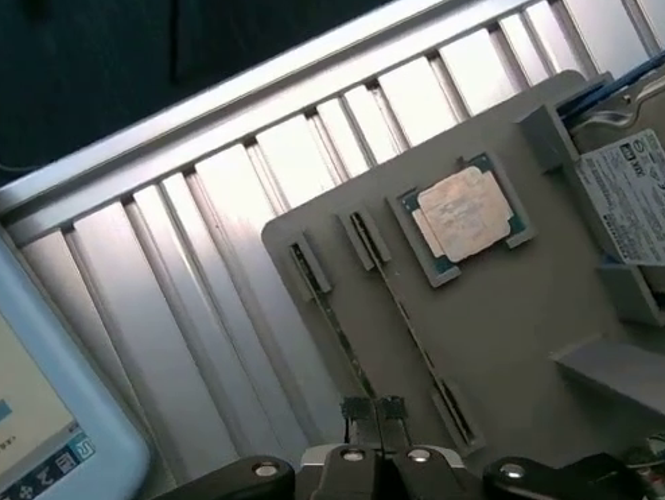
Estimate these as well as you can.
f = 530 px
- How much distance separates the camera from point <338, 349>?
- 12.0 inches
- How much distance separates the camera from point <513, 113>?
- 12.0 inches
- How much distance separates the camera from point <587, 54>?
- 12.3 inches
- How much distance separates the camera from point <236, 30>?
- 45.6 inches
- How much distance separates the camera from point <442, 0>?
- 12.3 inches
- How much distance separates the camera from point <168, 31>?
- 46.1 inches
